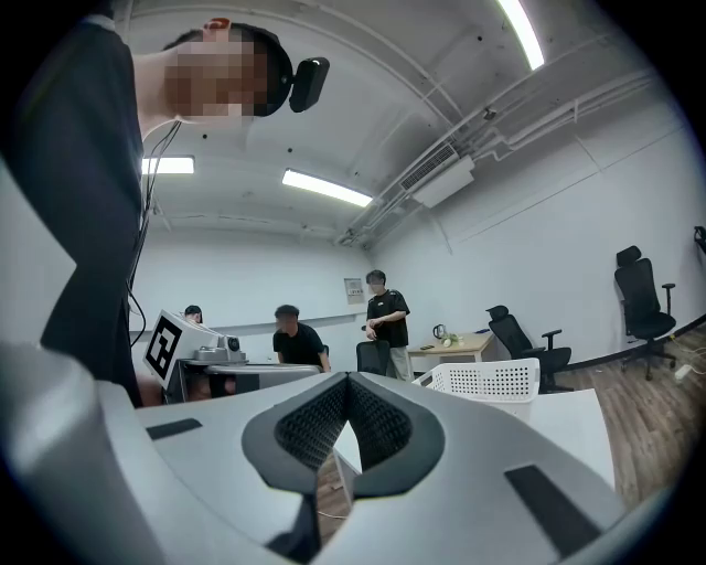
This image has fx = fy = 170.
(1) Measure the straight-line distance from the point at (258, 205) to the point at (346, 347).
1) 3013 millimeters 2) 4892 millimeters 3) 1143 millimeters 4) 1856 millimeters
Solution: 1
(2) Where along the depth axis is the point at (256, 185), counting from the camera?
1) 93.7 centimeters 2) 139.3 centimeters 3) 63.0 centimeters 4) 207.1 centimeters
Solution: 4
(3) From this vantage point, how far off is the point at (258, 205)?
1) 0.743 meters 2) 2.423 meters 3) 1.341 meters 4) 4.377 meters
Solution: 2
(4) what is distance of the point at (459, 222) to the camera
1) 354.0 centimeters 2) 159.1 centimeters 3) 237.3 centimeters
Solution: 3
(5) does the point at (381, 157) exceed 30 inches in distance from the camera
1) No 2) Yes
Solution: 2
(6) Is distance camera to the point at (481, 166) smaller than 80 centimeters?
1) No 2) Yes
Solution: 1
